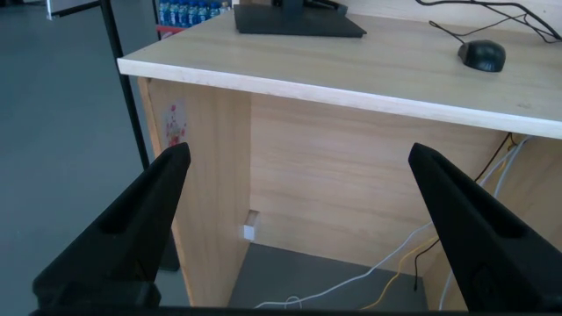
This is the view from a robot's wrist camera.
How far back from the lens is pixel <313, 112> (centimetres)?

75.0 centimetres.

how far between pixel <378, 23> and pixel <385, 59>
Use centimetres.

20.6 centimetres.

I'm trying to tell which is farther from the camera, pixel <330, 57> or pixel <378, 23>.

Pixel <378, 23>.

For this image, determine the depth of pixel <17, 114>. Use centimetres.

175.1 centimetres.

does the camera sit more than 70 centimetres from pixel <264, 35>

No.

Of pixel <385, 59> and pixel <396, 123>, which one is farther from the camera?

Pixel <396, 123>.

